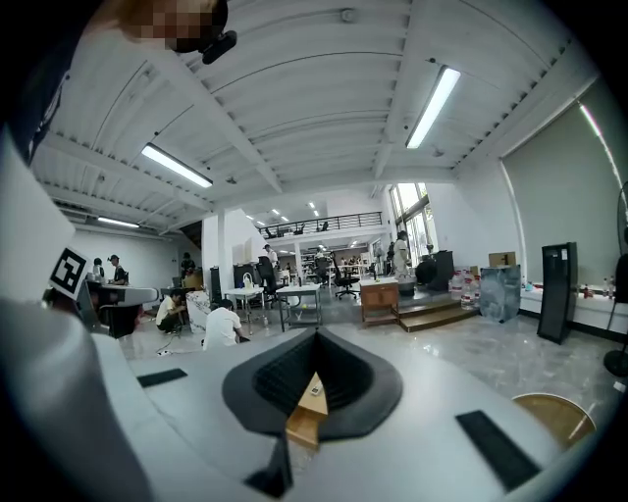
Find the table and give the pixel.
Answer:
(305, 418)

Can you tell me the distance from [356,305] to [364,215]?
403.5cm

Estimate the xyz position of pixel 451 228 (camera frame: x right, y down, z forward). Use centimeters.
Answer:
(335.3, -62.3, 292.7)

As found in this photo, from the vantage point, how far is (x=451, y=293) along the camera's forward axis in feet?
7.565

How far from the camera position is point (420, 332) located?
179.4 cm

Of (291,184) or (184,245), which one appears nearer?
(291,184)

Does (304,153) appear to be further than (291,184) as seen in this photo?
No

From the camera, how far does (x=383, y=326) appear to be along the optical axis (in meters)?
2.250

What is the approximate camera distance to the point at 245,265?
3.206 meters

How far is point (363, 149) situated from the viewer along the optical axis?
207.6cm

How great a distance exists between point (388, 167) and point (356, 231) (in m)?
3.147

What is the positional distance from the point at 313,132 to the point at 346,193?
4233 mm

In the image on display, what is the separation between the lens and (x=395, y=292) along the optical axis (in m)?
2.211

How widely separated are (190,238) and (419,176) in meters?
6.750

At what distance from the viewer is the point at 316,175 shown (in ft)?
9.184

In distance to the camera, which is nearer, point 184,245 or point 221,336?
point 221,336

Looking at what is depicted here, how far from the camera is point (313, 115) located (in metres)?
1.407

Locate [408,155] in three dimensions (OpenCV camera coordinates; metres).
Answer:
(1.668, -1.797, 2.163)
